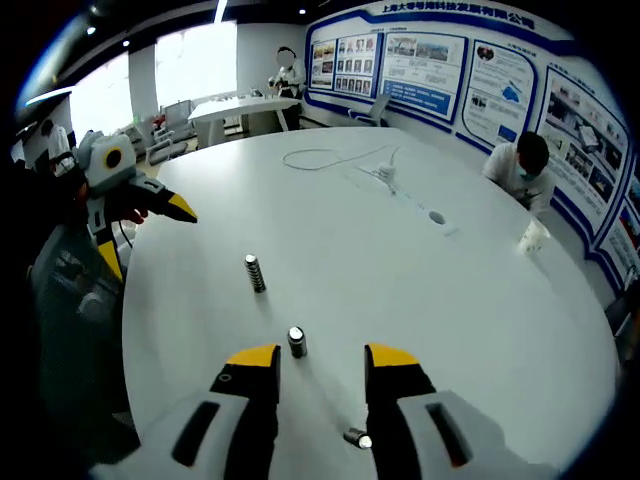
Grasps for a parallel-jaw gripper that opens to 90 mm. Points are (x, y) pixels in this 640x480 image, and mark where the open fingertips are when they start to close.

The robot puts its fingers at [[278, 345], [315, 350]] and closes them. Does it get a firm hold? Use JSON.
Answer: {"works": true}

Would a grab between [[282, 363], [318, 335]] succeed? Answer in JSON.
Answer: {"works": true}

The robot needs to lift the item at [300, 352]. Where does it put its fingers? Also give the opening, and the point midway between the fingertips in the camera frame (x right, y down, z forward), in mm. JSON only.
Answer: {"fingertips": [[294, 371], [299, 320]], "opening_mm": 53, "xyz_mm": [-25, 95, 185]}

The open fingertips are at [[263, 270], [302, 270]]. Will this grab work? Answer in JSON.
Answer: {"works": false, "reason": "finger_hits_object"}

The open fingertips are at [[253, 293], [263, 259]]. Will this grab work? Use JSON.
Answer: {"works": true}

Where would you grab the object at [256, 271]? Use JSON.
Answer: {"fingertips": [[236, 269], [276, 280]]}

